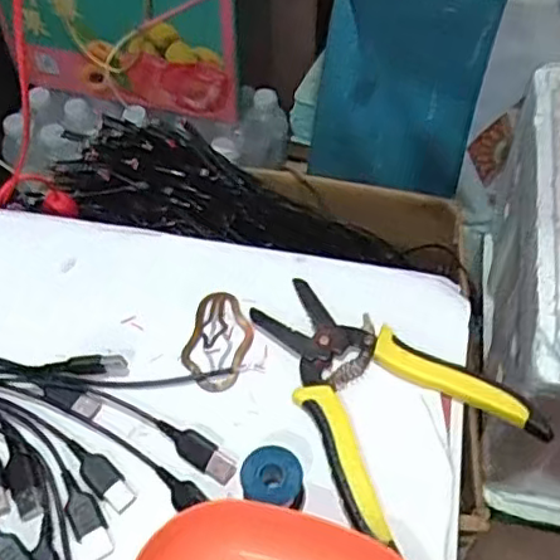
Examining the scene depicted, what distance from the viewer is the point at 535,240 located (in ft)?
1.89

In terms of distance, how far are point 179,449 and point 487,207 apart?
1.946 feet

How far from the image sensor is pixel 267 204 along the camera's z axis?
2.641 ft

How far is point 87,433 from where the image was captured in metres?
0.39

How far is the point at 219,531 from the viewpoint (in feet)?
1.12

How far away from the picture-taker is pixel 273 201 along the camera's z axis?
2.663 ft

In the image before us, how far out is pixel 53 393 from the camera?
40.5 centimetres

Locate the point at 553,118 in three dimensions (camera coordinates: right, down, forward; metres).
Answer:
(0.235, -0.139, 0.630)

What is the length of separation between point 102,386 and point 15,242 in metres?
0.13

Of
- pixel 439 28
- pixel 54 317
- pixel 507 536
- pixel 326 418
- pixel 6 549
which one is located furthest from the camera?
pixel 507 536

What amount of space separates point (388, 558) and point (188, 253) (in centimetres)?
22.3

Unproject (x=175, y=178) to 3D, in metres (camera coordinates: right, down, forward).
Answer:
(-0.105, -0.103, 0.726)

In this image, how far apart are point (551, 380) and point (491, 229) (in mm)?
399

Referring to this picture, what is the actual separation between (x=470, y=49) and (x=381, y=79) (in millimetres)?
90

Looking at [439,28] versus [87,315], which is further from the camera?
[439,28]

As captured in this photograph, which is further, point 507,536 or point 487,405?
point 507,536

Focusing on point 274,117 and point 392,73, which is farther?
point 274,117

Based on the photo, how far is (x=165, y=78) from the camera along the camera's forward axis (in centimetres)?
90.4

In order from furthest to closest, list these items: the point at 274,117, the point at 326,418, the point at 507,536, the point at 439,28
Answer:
1. the point at 274,117
2. the point at 507,536
3. the point at 439,28
4. the point at 326,418

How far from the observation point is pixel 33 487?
373 mm

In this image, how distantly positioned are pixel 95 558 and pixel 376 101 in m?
0.55

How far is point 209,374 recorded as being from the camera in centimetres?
41.4

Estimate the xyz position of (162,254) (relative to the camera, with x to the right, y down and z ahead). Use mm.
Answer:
(-76, -16, 466)
